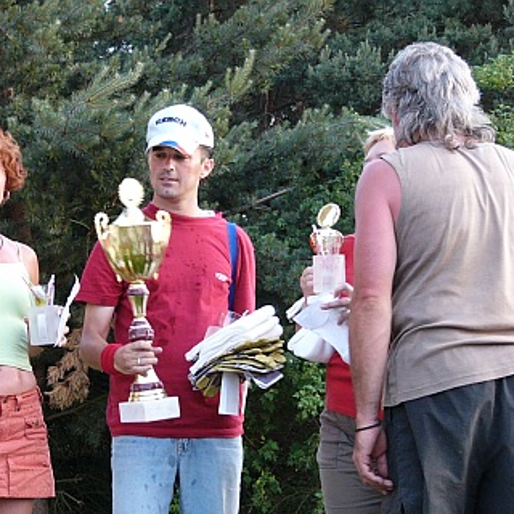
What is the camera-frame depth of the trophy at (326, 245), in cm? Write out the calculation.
Opposite edges: (326, 204), (330, 295)
Real span across the view ≈ 23.5 cm
Apparent span = √((330 - 326)² + (295 - 204)²) = 91 px
Focal length ≈ 1760 px
Depth = focal length · real span / apparent span = 1760 · 23.5 / 91 = 454.5 cm
